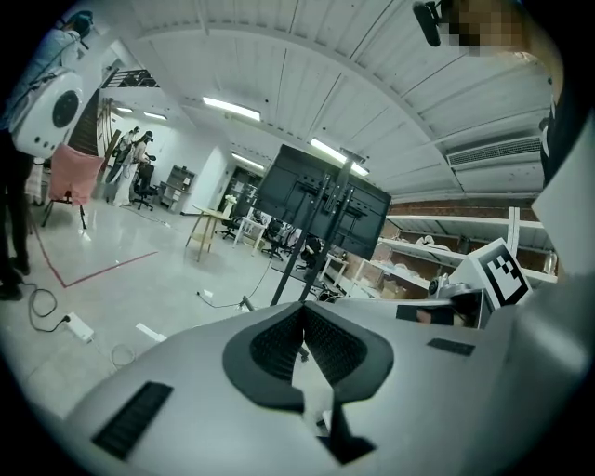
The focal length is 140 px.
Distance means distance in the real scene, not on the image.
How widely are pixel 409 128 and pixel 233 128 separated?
4.046 meters

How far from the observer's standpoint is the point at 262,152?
4204mm

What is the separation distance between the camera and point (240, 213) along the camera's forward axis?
4.954 meters

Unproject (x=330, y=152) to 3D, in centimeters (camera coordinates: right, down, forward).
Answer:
(55.6, -148.6, 228.9)

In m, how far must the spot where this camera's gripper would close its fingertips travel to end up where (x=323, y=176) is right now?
1.257

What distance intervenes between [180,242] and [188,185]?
2475mm

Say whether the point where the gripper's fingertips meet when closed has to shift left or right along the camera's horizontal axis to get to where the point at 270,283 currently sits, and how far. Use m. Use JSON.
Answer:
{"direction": "left", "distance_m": 0.495}

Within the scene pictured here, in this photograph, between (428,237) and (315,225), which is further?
(428,237)

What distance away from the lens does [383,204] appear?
1.239m

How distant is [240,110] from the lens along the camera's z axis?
180.4 centimetres

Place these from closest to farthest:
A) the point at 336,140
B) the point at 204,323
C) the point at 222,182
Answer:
the point at 204,323, the point at 336,140, the point at 222,182

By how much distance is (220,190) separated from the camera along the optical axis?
4.763 m

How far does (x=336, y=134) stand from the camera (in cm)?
221.5

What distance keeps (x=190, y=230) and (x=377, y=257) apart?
4.264 meters

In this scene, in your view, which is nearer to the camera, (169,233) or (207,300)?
(207,300)

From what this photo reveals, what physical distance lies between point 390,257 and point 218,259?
10.640 ft

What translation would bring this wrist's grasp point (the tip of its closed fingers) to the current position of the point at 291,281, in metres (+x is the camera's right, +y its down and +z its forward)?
(-0.171, 0.876, 2.664)

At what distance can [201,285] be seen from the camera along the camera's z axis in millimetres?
1300

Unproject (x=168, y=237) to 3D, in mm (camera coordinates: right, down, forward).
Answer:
(-2176, 34, 1850)

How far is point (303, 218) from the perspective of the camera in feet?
3.786

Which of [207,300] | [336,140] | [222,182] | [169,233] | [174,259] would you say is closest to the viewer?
[207,300]

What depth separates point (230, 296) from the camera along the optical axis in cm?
139.7

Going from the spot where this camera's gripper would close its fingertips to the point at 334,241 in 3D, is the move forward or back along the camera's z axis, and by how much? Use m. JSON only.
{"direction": "forward", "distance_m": 1.038}

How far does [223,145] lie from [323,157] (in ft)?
11.299

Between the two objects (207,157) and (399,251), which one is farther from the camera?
(207,157)

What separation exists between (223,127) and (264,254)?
3.890 meters

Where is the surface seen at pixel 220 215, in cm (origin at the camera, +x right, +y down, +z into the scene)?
(-115.8, -30.0, 190.7)
